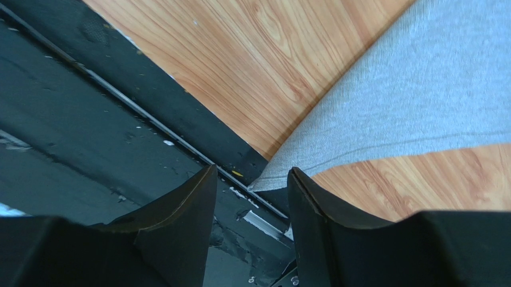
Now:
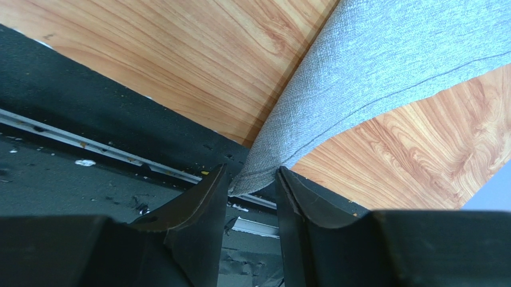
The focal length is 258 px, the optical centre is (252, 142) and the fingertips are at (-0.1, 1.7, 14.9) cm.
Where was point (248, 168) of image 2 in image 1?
[265, 173]
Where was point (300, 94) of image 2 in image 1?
[307, 130]
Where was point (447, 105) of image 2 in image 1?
[440, 167]
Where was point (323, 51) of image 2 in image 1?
[325, 105]
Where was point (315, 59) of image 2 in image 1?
[320, 110]
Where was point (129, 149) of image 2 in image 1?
[191, 142]
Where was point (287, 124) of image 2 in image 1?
[295, 148]
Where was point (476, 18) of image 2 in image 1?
[458, 102]
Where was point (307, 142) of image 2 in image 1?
[311, 166]
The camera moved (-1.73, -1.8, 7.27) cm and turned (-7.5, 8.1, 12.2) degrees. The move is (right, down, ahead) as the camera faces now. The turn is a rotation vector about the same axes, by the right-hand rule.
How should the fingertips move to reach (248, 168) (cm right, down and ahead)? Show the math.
In image 1: (265, 173)
Lens distortion: small
Without the rotation = (265, 173) rotated by (7.5, -8.1, -12.2) degrees = (231, 140)
Parallax in y = 140 - 168 = -28 px
Pixels from centre = 140 - 142 = -2 px
Depth = (focal length · move down - pixels from centre · move ahead) / parallax = (258 · (-1.8) - (-2) · 7.27) / (-28) = (-464.4 - (-14.54)) / (-28) = -449.86 / (-28) = 16.1 cm
Right of the camera = (x - centre x) · depth / focal length = (248 - 252) · 16.1 / 258 = -0.2 cm
Down from the camera = (y - centre y) · depth / focal length = (168 - 142) · 16.1 / 258 = 1.6 cm
From the fingertips = (right, down, depth) - fingertips = (-0.2, 1.6, 16.1) - (-0.1, 1.7, 14.9) = (-0.1, -0.1, 1.2) cm
Is that point where the fingertips would close? maybe
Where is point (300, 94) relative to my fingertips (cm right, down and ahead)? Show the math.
In image 1: (307, 130)
Lens distortion: small
Without the rotation = (307, 130) rotated by (7.5, -8.1, -12.2) degrees = (263, 89)
Parallax in x = 263 - 300 = -37 px
Pixels from centre = 263 - 252 = 11 px
Depth = (focal length · move right - pixels from centre · move ahead) / parallax = (258 · (-1.73) - 11 · 7.27) / (-37) = (-446.34 - 79.97) / (-37) = -526.31 / (-37) = 14.2 cm
Right of the camera = (x - centre x) · depth / focal length = (300 - 252) · 14.2 / 258 = 2.6 cm
Down from the camera = (y - centre y) · depth / focal length = (94 - 142) · 14.2 / 258 = -2.6 cm
From the fingertips = (right, down, depth) - fingertips = (2.6, -2.6, 14.2) - (-0.1, 1.7, 14.9) = (2.7, -4.3, -0.7) cm
Is that point where the fingertips would close? no
